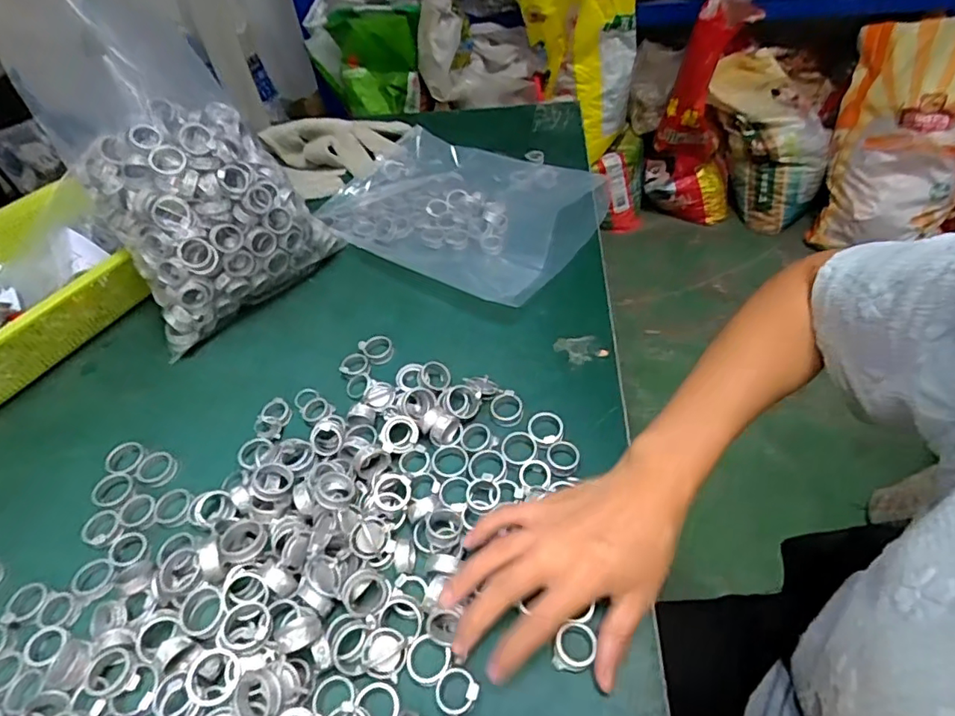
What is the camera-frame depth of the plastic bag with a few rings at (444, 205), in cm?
60.6
